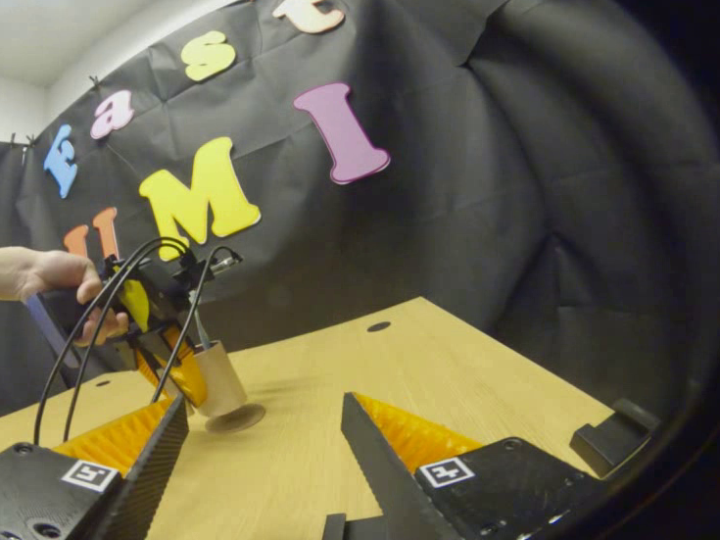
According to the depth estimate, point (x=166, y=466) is 3.3 inches from the camera.
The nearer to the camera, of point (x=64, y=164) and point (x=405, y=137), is point (x=405, y=137).
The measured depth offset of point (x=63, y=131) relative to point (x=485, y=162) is 4.8 inches.
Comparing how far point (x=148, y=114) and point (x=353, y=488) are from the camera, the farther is point (x=148, y=114).
